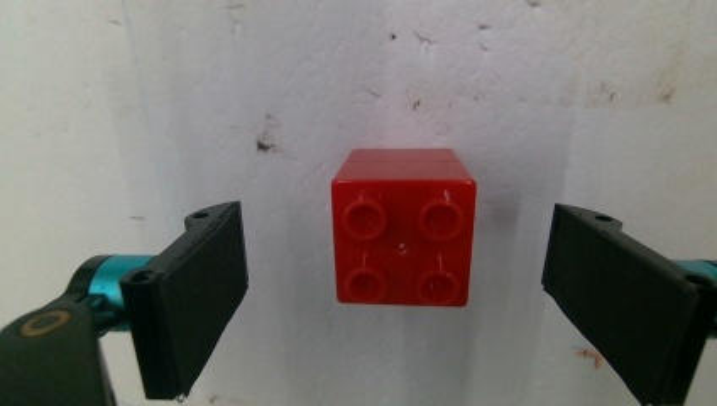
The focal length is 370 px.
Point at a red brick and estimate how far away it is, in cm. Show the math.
Location: (403, 229)
Opposite edges: (333, 228), (472, 228)
Span in pixels = 472 − 333 = 139 px
Real span ≈ 3.0 cm
Depth = focal length × real span / span in pixels = 370 × 3.0 / 139 = 8.0 cm
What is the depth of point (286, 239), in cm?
12.6
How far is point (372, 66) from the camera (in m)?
0.106
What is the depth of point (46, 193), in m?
0.129
